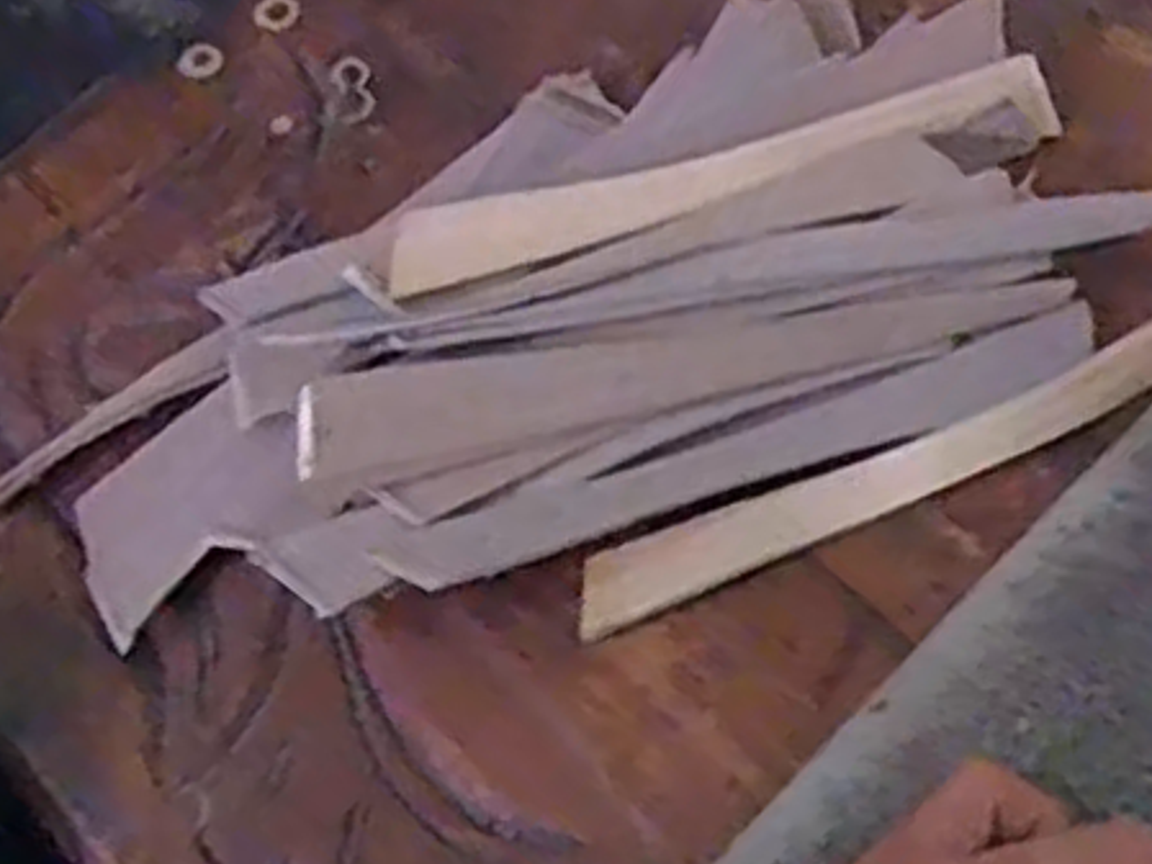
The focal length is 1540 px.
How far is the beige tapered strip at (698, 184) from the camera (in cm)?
41.1
